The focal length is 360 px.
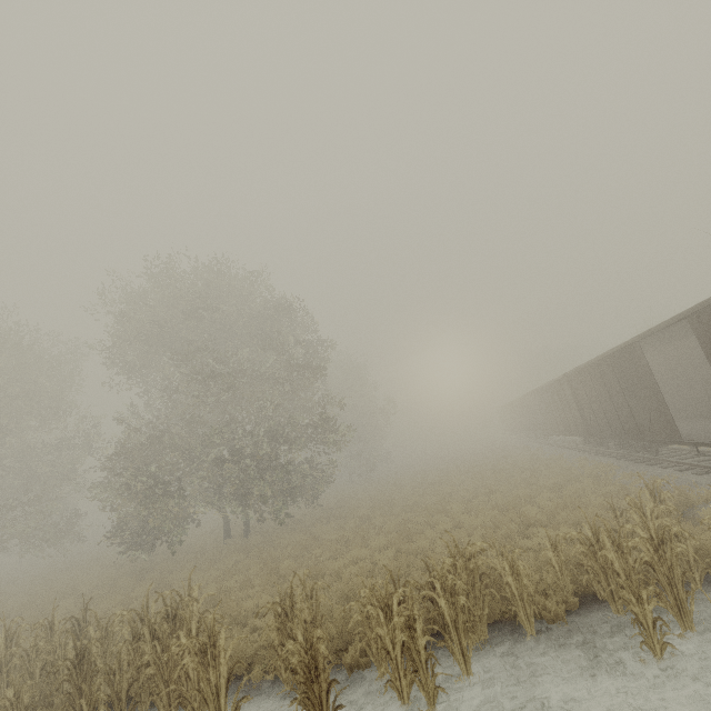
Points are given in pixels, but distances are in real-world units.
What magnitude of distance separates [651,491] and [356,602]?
23.1ft

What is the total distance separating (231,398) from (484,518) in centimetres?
1499

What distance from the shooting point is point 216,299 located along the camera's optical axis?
21328 millimetres

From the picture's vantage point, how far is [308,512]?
24.8 m

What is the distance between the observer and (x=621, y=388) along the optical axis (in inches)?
560

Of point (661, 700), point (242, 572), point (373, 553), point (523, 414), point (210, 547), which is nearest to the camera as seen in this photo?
point (661, 700)

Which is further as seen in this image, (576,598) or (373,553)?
(373,553)

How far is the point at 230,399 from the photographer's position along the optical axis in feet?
72.1

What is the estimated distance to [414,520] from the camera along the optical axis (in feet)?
51.0

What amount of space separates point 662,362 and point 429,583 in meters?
16.8

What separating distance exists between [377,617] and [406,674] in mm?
955

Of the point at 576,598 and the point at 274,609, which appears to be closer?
the point at 274,609

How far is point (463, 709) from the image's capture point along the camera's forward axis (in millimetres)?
5367

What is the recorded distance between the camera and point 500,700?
17.6 ft

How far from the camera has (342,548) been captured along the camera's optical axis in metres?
13.8

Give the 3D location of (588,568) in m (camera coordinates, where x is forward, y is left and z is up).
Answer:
(6.77, -4.43, -4.05)

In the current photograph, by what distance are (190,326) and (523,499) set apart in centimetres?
1918

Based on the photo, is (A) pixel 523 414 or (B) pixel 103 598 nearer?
(B) pixel 103 598

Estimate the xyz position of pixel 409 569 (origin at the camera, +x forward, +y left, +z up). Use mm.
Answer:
(10258, -1555, -6171)

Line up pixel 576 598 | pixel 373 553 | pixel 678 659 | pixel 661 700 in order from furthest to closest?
pixel 373 553 → pixel 576 598 → pixel 678 659 → pixel 661 700
